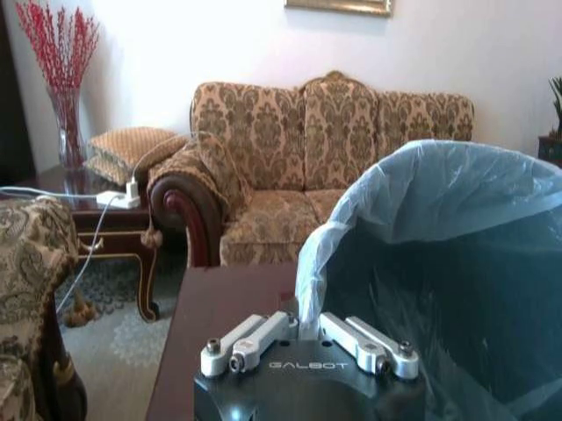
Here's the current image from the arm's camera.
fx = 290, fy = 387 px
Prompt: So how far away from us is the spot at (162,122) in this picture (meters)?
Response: It's roughly 2.126 meters from the lens.

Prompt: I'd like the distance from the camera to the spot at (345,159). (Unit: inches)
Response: 79.4 inches.

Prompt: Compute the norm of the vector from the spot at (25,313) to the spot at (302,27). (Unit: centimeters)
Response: ~202.8 centimeters

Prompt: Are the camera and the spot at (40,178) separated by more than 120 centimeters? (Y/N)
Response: Y

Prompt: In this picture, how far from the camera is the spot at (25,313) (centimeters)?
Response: 79.5 centimeters, roughly.

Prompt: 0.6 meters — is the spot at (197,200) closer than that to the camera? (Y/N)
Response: N

